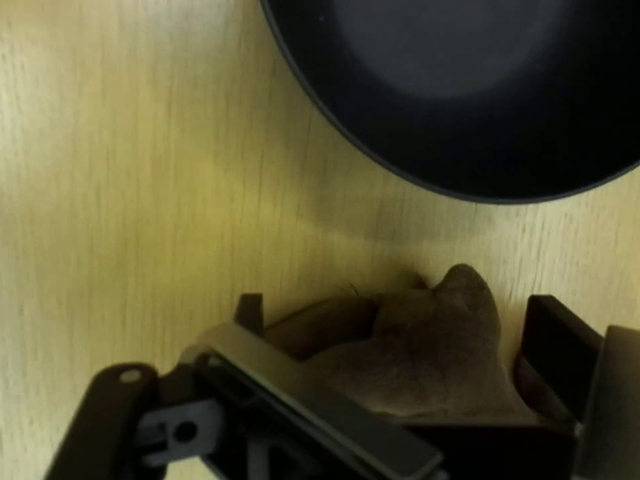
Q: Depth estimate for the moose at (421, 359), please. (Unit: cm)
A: 18.2
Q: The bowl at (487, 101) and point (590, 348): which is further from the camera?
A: bowl at (487, 101)
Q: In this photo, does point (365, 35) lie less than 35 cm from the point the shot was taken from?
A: yes
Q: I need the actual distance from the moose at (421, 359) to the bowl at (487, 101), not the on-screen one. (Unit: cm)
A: 10.9
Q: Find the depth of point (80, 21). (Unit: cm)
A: 17.9
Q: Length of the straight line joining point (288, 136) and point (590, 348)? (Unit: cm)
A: 13.2
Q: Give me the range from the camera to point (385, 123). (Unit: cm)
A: 18.6
